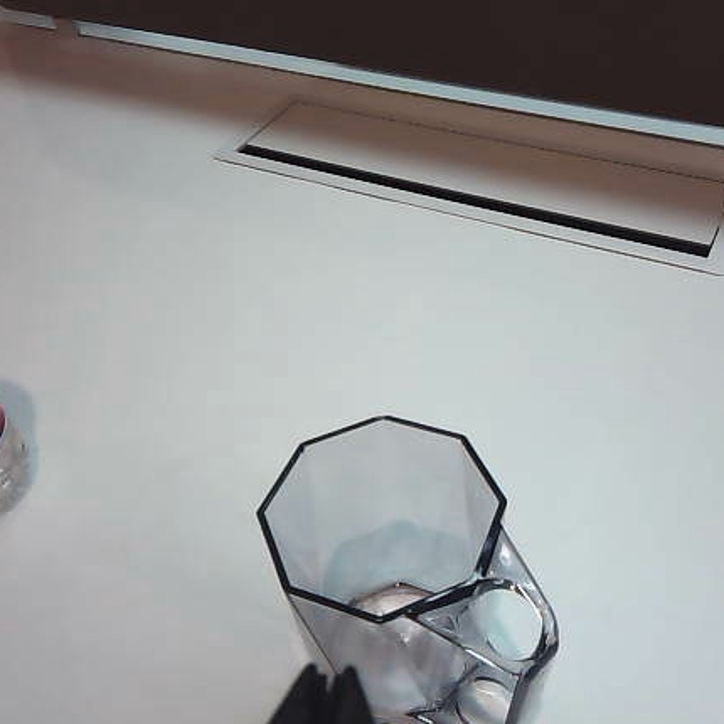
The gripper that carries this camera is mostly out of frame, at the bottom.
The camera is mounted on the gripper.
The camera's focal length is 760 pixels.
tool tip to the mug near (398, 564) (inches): 9.4
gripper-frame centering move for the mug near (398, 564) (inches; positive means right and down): (0.1, 6.0)
